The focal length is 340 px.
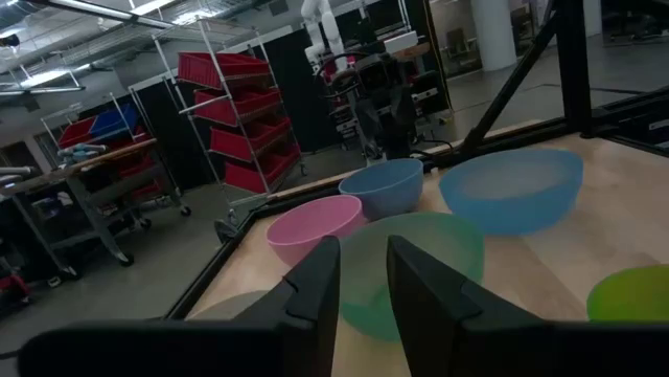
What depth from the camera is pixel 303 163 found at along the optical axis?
13.491ft

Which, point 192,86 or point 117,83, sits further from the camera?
point 117,83

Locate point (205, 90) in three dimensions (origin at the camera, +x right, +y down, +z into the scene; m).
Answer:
(-1.135, -0.870, 2.905)

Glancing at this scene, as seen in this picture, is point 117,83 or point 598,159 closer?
point 598,159

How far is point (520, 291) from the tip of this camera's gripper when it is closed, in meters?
0.30

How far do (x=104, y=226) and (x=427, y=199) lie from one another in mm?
3373

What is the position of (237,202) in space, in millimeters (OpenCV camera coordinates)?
(-971, 108, 3312)

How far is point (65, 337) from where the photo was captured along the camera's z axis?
3.5 cm

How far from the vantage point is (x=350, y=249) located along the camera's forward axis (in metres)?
0.41

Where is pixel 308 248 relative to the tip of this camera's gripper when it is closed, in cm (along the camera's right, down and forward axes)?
(-4.7, 5.6, 33.5)

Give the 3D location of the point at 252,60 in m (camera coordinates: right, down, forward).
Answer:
(-0.851, -1.321, 3.394)

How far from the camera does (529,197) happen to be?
0.37 meters

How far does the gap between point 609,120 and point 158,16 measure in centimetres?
530.5

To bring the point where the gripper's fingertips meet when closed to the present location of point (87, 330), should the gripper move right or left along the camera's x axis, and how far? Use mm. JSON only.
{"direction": "left", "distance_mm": 36}

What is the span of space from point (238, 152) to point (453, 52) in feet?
12.99

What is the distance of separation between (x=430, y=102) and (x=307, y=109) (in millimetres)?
3944

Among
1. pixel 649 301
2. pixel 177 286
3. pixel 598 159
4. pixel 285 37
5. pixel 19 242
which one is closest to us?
pixel 649 301

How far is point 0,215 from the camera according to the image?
294.6 centimetres

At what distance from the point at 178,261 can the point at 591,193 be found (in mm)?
2889

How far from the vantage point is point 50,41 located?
4530 millimetres

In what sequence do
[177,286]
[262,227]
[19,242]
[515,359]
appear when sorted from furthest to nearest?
[19,242] → [177,286] → [262,227] → [515,359]

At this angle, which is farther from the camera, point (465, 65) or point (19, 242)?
point (465, 65)

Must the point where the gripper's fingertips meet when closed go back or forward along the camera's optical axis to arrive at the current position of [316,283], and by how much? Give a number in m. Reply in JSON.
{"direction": "back", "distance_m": 0.038}

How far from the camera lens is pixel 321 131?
4.46m

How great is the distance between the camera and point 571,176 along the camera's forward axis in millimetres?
404

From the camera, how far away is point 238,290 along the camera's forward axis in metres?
0.52

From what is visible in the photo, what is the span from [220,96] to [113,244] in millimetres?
1680
